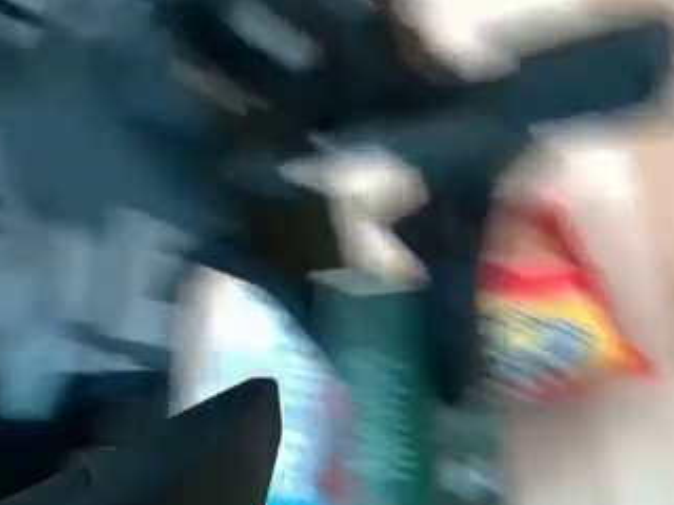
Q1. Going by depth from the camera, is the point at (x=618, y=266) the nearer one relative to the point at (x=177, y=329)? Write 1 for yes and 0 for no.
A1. 1

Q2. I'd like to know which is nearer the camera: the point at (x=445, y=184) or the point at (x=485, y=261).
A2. the point at (x=445, y=184)

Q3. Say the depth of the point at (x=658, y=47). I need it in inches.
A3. 4.7 inches

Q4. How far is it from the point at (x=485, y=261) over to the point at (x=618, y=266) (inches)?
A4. 6.0 inches

